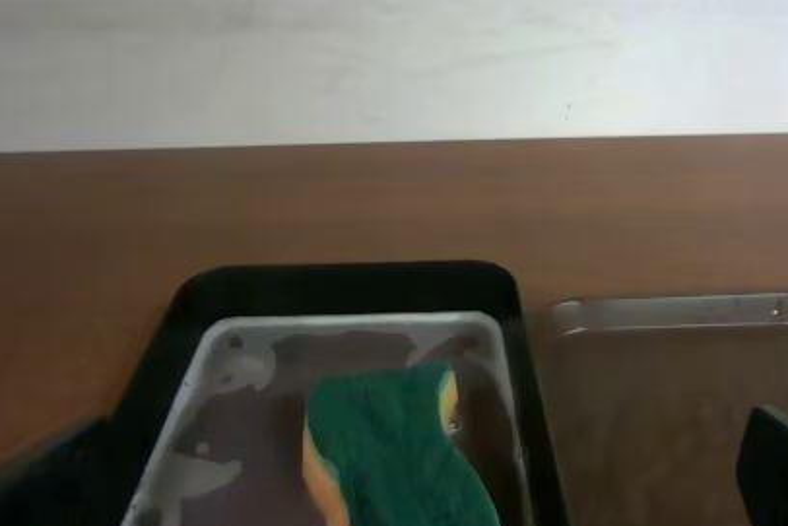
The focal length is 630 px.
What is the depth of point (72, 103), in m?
0.612
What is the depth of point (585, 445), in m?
0.298
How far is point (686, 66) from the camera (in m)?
0.597
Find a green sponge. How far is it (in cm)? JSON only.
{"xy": [396, 490], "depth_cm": 24.5}
